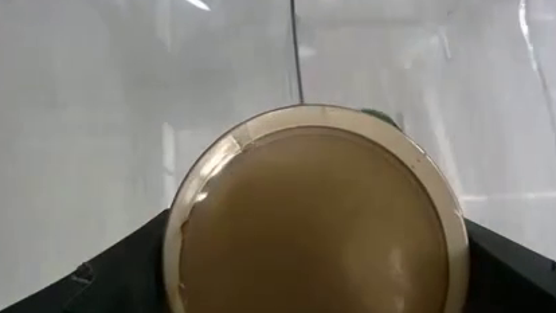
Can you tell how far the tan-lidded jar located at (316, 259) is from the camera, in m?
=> 0.083 m
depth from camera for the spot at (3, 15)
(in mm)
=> 366 mm
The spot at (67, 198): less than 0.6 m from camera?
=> yes
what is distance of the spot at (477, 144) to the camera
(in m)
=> 0.375 m
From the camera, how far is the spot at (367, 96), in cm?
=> 37.6 cm
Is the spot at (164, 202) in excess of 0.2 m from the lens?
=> yes
